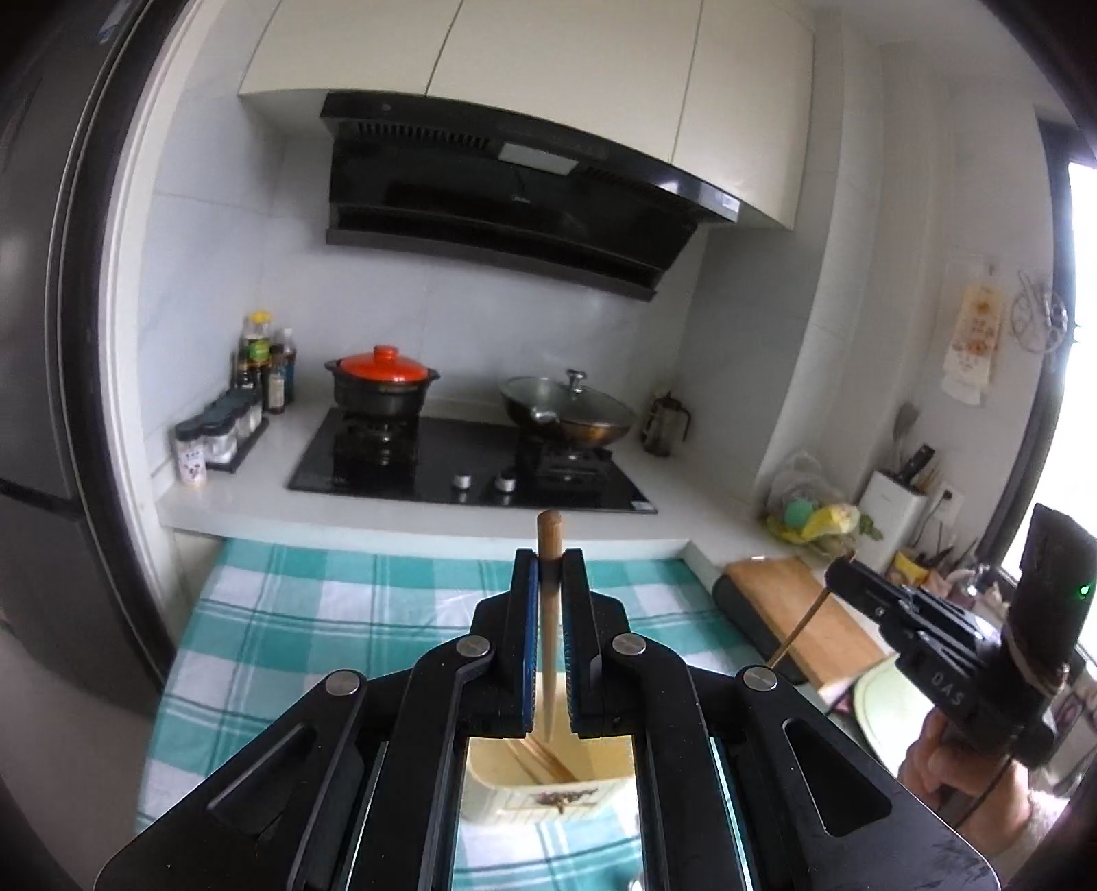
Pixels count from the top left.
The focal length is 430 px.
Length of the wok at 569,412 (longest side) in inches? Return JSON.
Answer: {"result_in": 11.9}
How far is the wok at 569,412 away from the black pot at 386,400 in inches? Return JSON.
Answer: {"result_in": 14.7}
